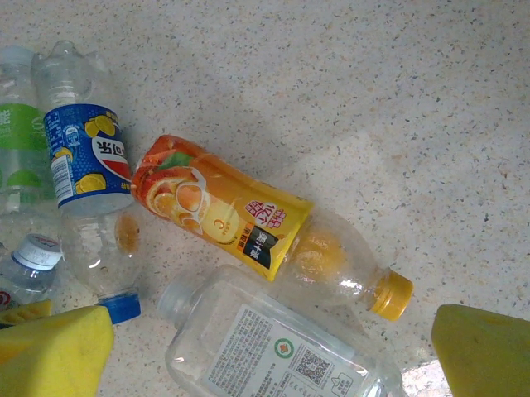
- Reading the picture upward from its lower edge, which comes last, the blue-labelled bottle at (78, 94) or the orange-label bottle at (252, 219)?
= the blue-labelled bottle
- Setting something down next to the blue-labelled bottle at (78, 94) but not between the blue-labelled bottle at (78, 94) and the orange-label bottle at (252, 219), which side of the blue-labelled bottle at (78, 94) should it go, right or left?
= left
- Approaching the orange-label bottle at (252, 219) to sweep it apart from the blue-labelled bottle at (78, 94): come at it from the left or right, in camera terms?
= left
